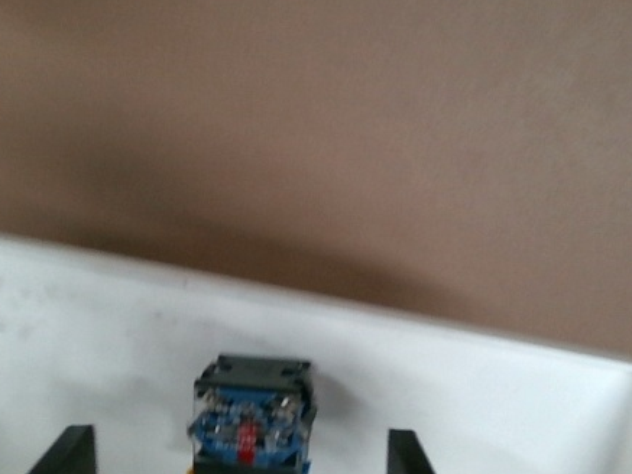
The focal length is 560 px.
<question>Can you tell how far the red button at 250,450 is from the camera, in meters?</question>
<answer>Looks like 0.172 meters.</answer>
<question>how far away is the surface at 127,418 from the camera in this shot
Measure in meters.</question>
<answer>Maybe 0.209 meters.</answer>
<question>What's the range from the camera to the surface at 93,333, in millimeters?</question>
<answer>The depth is 200 millimeters.</answer>
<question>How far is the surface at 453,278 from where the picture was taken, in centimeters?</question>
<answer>Looks like 33.1 centimeters.</answer>
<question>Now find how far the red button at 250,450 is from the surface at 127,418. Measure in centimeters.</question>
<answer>~6.4 centimeters</answer>
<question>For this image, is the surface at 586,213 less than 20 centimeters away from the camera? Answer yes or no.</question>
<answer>no</answer>
